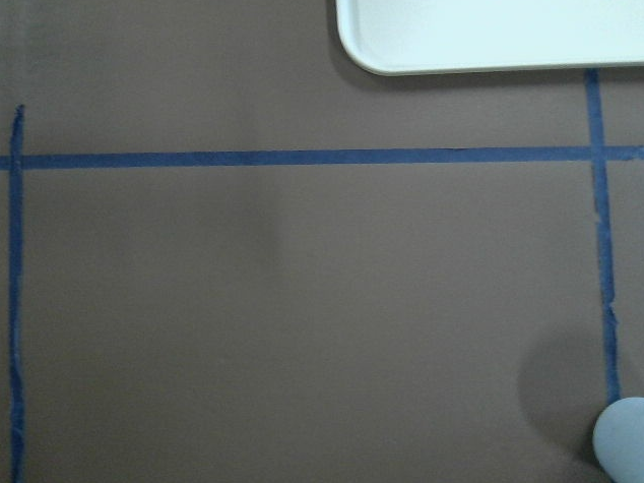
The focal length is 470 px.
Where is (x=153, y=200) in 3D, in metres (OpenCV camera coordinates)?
(-0.114, -0.028, 0.322)

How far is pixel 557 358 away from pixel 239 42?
30.4 cm

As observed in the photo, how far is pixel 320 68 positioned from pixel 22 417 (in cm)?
31.0

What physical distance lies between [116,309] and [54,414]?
0.08m

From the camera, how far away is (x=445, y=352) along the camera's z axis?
315 mm

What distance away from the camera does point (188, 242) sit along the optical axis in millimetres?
320

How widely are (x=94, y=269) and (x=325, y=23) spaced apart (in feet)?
0.76

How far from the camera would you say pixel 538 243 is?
1.044 feet

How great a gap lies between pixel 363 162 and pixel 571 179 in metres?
0.14

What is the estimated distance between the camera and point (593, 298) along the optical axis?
1.036 ft

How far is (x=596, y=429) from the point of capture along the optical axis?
304 mm

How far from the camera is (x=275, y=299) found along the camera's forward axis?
1.043 feet

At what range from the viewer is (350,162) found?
0.32 metres

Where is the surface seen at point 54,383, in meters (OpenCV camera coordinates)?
(-0.179, 0.095, 0.316)

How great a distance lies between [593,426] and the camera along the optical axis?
311 millimetres

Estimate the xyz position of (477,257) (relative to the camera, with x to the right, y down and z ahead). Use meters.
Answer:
(0.105, 0.011, 0.318)

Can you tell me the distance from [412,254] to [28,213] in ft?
0.86

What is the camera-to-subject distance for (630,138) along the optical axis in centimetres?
32.2
